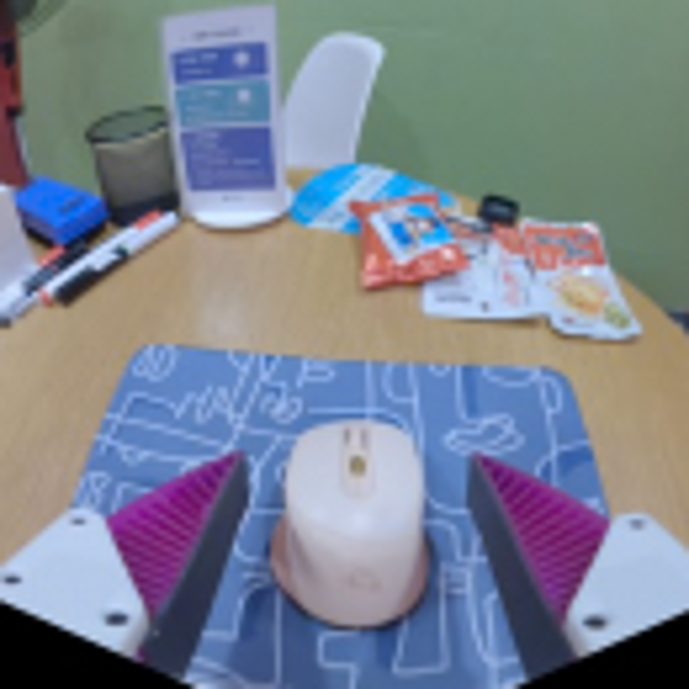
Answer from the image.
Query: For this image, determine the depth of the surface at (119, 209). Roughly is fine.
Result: 41cm
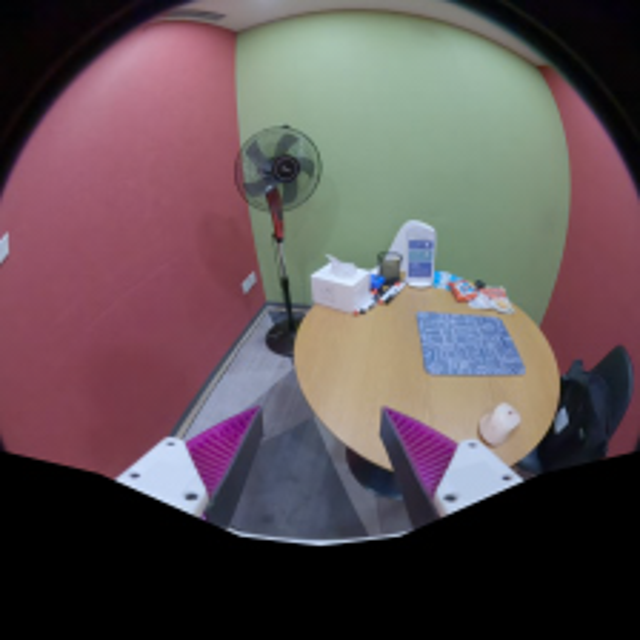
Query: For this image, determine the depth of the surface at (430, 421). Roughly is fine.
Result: 43cm
